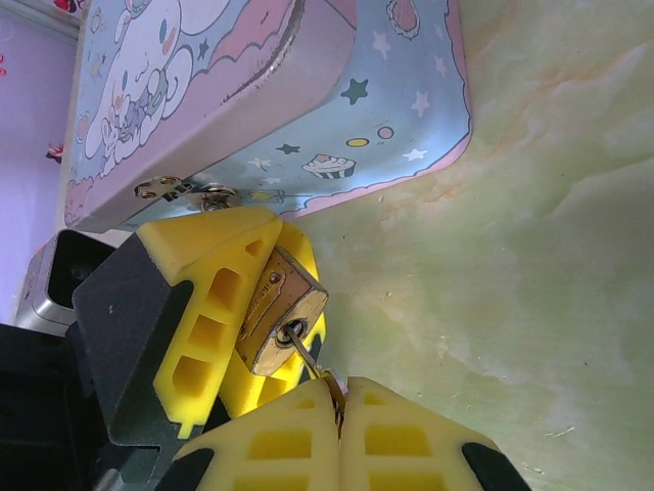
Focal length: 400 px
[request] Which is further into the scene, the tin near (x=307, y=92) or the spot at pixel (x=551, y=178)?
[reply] the spot at pixel (x=551, y=178)
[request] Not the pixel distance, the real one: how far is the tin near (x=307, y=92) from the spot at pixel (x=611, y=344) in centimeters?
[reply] approximately 9 centimetres
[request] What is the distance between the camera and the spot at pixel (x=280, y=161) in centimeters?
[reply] approximately 12 centimetres
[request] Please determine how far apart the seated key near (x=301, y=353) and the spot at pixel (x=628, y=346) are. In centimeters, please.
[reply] approximately 8 centimetres
